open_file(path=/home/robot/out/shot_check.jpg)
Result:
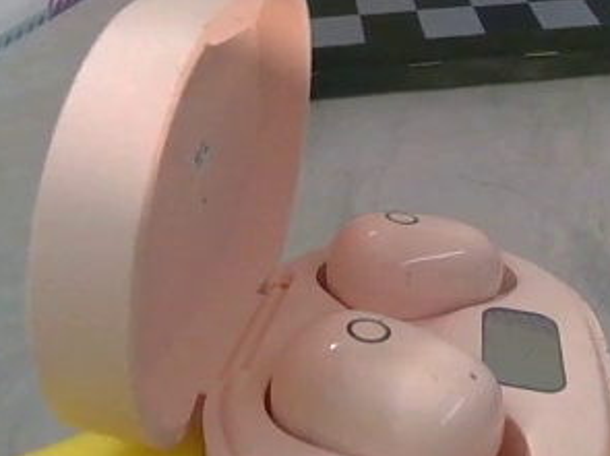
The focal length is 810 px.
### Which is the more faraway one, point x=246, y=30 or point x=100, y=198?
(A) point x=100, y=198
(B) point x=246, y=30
(B)

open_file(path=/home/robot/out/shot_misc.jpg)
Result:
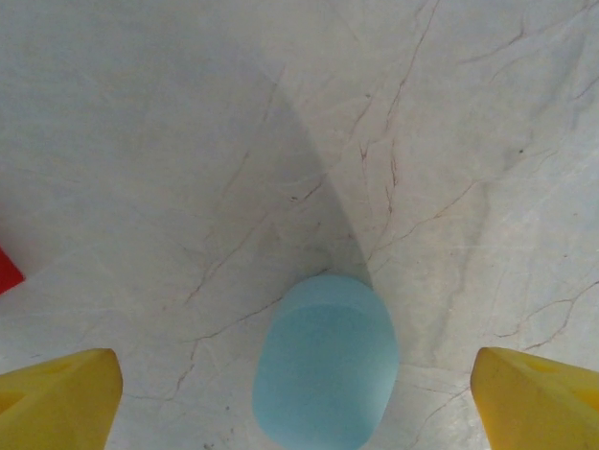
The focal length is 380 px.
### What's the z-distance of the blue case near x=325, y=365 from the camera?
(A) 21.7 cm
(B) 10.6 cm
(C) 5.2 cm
(B)

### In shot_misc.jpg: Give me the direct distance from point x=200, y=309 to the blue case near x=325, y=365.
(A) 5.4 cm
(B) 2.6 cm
(A)

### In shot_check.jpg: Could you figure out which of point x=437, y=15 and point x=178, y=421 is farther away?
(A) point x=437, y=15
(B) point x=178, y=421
(A)

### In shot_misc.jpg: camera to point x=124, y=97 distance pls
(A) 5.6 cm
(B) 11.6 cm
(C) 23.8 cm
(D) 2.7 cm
(B)

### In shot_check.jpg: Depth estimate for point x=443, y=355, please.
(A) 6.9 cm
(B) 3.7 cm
(A)

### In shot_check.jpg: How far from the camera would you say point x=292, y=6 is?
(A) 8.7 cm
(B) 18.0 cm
(A)

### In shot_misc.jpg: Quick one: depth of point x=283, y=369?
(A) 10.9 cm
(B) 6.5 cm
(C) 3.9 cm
(A)

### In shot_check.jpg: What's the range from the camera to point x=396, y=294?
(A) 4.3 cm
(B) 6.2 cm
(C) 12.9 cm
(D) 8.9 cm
(D)

